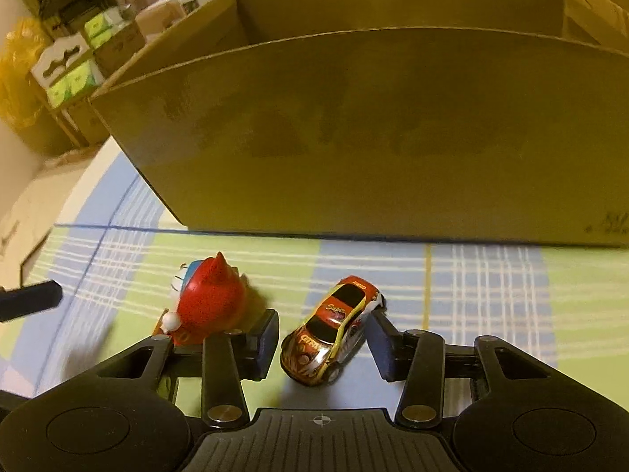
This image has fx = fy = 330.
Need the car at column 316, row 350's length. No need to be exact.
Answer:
6 centimeters
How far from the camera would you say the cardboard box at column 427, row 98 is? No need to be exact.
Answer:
12 centimeters
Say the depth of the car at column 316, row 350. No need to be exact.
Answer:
15 centimeters
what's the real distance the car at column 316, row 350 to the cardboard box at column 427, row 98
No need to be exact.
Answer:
12 centimeters
